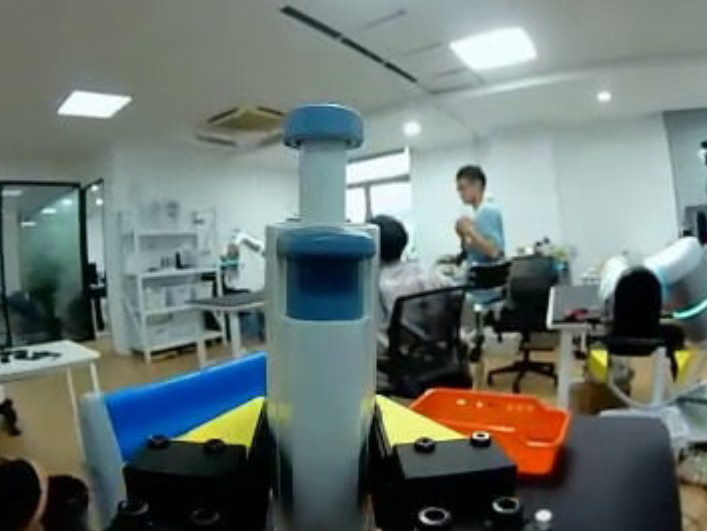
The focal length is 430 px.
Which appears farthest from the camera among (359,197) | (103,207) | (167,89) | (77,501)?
(359,197)

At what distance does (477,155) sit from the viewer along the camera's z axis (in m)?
5.436

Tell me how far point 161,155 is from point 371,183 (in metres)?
3.038

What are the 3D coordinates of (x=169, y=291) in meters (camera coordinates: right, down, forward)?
(-2.114, 0.320, 4.582)

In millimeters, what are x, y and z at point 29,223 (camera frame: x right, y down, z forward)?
(-4367, -517, 4513)

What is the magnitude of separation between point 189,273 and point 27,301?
247.0 centimetres

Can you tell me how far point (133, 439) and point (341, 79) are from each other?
3626mm

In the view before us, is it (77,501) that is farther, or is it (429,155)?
(429,155)

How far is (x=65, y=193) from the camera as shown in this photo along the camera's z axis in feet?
16.367

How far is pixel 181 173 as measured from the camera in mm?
5016

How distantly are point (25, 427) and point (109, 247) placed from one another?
9.356 ft

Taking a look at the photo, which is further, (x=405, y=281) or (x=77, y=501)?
(x=405, y=281)

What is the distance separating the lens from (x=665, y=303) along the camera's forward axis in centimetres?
54.7

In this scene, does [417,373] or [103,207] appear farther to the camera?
[103,207]

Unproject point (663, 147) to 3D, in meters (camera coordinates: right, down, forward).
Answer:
(3.924, -1.386, 4.125)

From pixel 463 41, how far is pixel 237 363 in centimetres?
304.7

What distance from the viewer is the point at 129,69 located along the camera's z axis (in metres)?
2.699

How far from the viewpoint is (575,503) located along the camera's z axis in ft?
1.636

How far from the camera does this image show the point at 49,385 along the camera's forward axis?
3.143m

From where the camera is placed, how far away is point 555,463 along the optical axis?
0.628 meters

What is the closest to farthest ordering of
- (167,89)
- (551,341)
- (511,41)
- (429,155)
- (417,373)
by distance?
1. (417,373)
2. (511,41)
3. (167,89)
4. (551,341)
5. (429,155)

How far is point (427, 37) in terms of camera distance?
110.11 inches

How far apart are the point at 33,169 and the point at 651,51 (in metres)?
7.308
